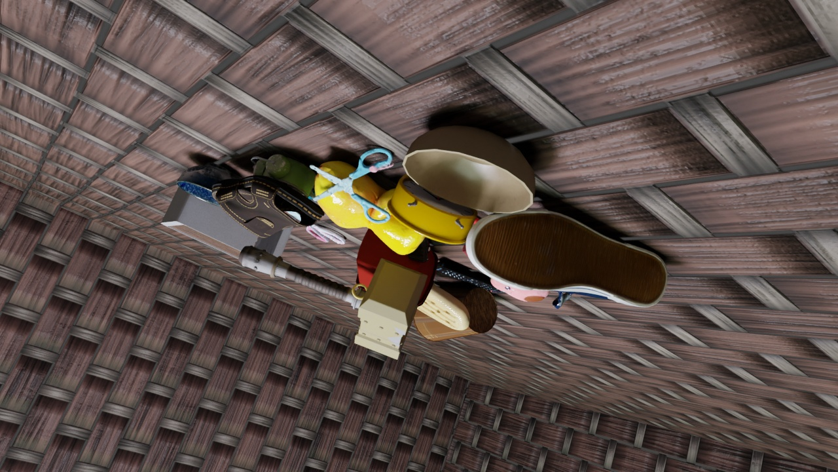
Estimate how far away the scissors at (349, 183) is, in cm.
82.5
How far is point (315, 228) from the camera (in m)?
1.268
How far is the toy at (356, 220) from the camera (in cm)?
90.5
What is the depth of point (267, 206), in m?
0.940
